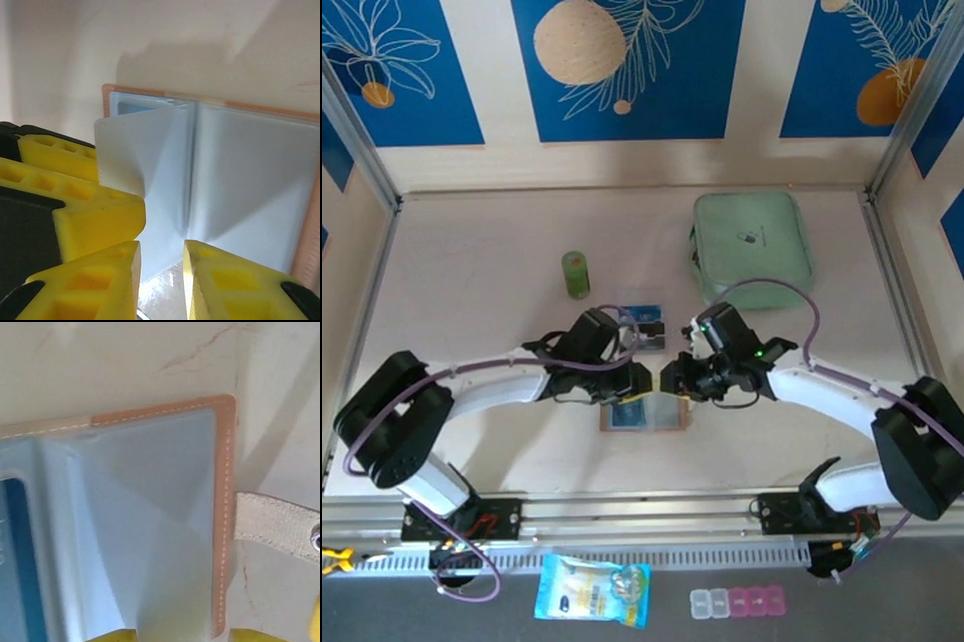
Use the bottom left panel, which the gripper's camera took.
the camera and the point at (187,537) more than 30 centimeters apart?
No
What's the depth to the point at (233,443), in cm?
Estimated at 16.1 centimeters.
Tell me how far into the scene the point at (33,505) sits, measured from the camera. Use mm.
The depth is 103 millimeters.
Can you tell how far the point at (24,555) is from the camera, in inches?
Estimated at 4.1 inches.
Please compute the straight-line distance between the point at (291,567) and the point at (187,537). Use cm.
10.6 centimeters
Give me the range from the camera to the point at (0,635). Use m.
The depth is 0.105 meters.
